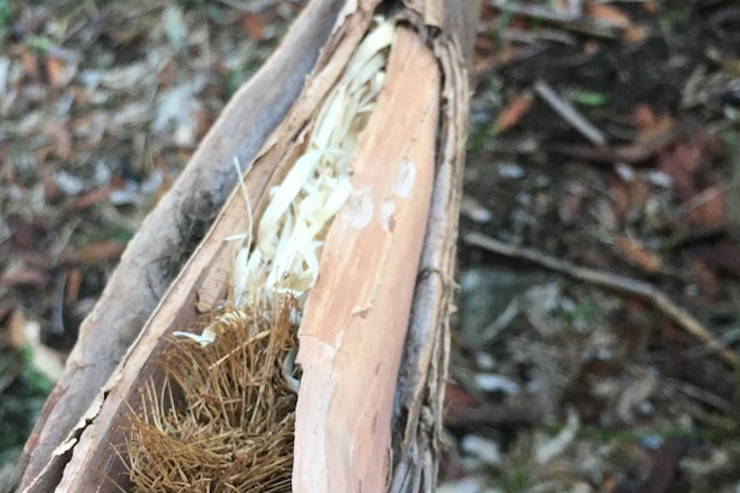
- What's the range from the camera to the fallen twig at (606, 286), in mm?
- 752 mm.
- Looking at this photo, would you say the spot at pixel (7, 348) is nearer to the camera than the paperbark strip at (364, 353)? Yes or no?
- No.
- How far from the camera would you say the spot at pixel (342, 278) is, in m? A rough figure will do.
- 0.42 m.
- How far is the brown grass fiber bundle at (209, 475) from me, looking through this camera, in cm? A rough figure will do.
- 39 cm.
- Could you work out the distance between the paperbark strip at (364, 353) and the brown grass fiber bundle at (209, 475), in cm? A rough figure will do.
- 6 cm.
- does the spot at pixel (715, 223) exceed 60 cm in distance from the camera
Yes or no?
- Yes.
